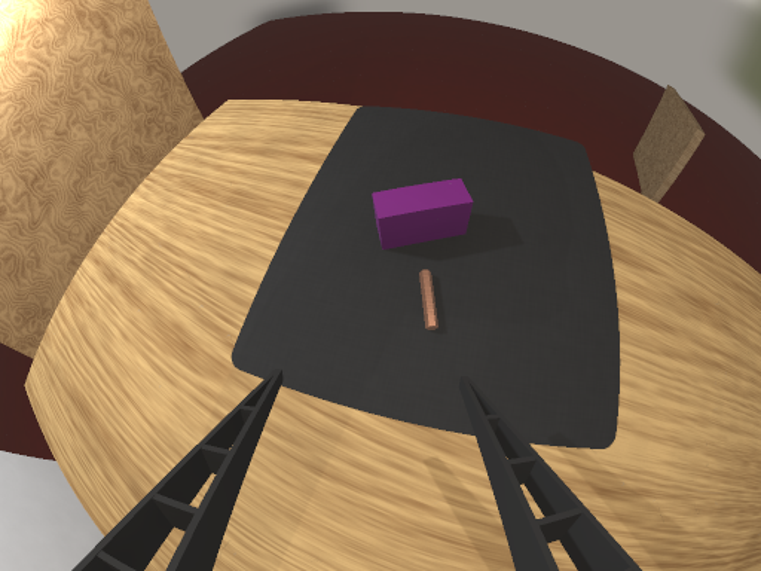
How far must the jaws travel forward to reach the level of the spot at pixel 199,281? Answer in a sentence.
Only counting the approach direction, the spot at pixel 199,281 is forward of the fingertip plane by 11.2 centimeters.
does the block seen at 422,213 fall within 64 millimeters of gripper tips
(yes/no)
No.
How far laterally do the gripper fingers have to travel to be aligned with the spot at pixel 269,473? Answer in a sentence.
With respect to the gripper tips, the lateral displacement of the spot at pixel 269,473 is 6.5 centimeters to the left.
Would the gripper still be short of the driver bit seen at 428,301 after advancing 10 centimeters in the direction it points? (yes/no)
No.
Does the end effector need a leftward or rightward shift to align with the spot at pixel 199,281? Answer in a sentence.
Measured against the claw, the spot at pixel 199,281 lies left.
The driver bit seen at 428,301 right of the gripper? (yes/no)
Yes.
